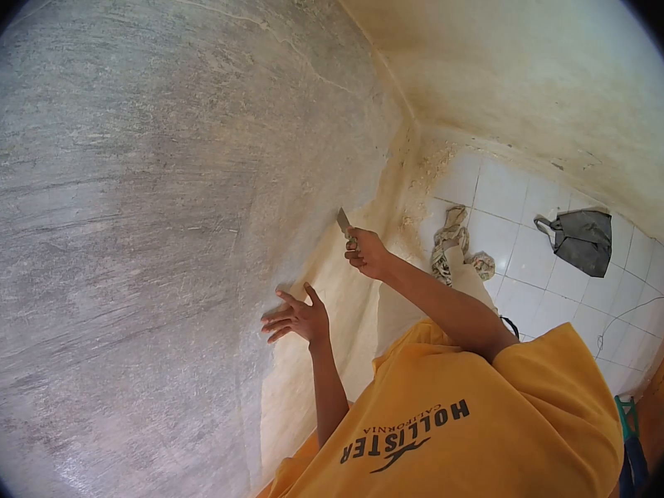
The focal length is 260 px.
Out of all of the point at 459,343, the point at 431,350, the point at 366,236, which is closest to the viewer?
the point at 459,343

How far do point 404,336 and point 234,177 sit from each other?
50.6cm

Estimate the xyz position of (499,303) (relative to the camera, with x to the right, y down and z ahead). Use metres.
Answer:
(0.975, 0.304, 1.226)

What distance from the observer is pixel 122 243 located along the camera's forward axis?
18.9 cm

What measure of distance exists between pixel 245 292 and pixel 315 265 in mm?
244

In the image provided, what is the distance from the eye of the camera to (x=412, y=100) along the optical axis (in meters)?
0.835

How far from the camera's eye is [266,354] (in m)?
0.536

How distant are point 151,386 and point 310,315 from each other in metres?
0.370

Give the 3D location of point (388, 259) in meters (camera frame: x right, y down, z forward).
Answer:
(0.106, 0.020, 0.474)

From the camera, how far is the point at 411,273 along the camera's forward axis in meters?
0.444

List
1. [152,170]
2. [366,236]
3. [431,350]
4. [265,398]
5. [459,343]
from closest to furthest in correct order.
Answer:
[152,170], [459,343], [431,350], [366,236], [265,398]

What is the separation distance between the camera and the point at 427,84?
2.155ft

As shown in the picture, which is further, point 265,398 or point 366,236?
point 265,398

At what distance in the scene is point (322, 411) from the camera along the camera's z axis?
459mm

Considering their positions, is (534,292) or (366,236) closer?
(366,236)

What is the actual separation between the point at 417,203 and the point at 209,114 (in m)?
1.297

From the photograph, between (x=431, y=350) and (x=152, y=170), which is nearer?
(x=152, y=170)

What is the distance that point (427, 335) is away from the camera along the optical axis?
49.3cm

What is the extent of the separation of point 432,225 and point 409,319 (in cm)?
77.3

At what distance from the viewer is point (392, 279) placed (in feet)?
1.521

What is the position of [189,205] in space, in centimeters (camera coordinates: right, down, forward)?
(-16.1, -5.1, 25.5)

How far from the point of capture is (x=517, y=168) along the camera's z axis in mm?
1072

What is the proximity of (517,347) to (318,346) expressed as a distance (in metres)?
0.407
